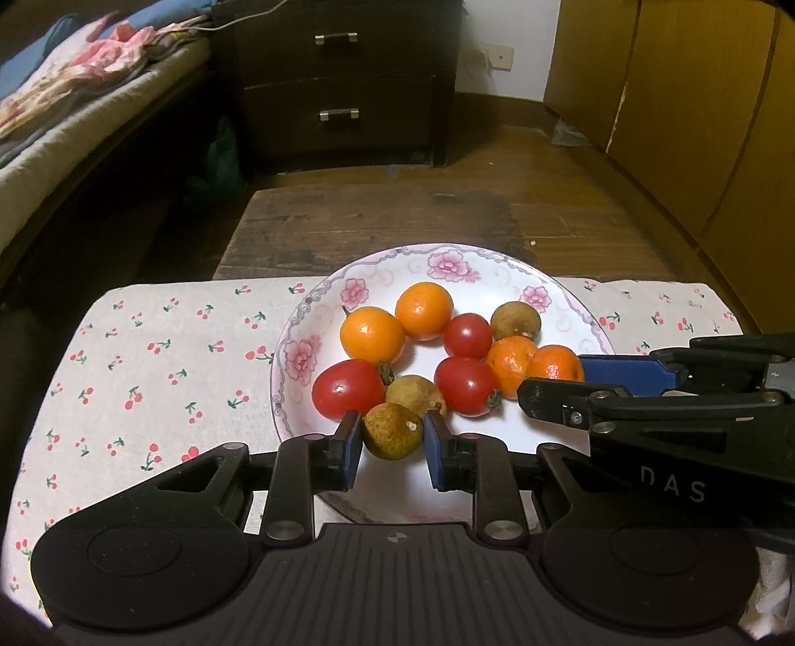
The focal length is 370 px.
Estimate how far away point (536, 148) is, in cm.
105.5
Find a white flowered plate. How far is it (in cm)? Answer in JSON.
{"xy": [481, 279], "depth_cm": 23.9}
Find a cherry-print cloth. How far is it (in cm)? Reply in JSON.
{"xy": [164, 371], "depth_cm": 21.0}
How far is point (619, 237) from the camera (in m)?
0.764
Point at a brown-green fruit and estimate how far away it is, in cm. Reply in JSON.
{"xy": [393, 429], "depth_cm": 14.6}
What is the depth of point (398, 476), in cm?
17.0
